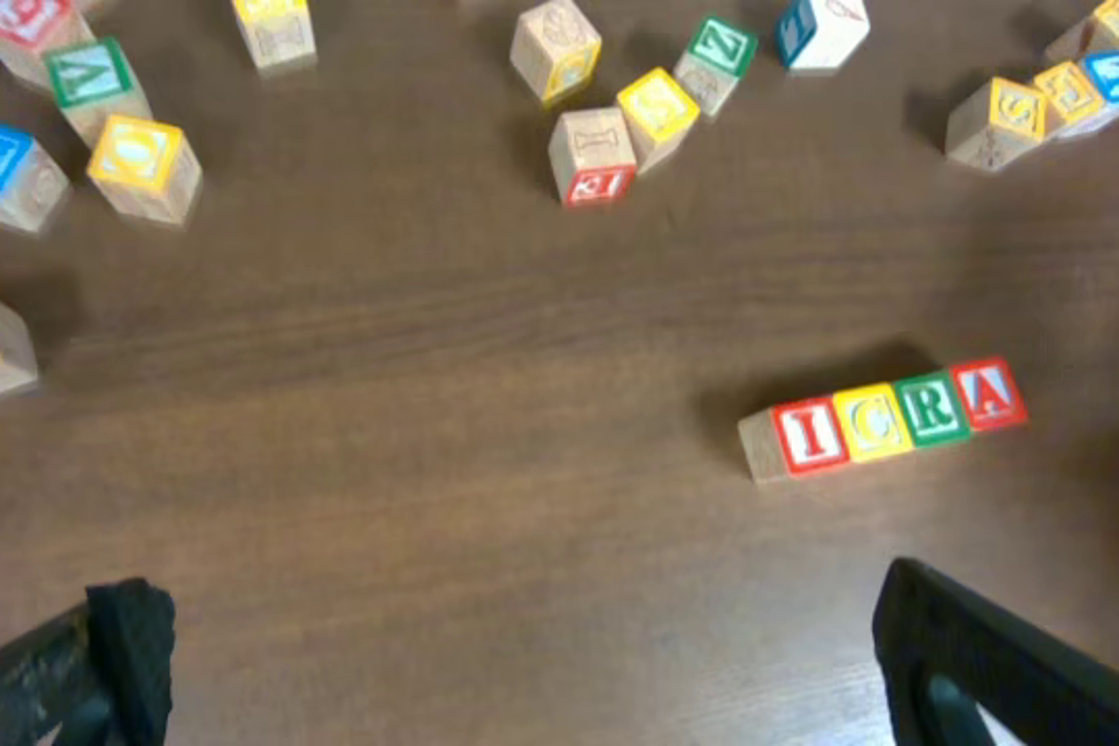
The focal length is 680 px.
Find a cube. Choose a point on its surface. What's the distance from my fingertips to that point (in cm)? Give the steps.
Where the fingertips would meet: at (495, 612), depth ≈ 9.5 cm
Cube: at (144, 168), depth ≈ 27.3 cm
Forward = object depth - fingertip depth = 27.3 - 9.5 = 17.8 cm
Right of the fingertips ≈ -14.5 cm
Down from the fingertips ≈ -11.8 cm
Distance = √(forward² + right² + down²) = √(17.8² + (-14.5)² + (-11.8)²) = 25.8 cm
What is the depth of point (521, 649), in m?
0.271
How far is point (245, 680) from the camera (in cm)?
25.4
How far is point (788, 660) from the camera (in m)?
0.284
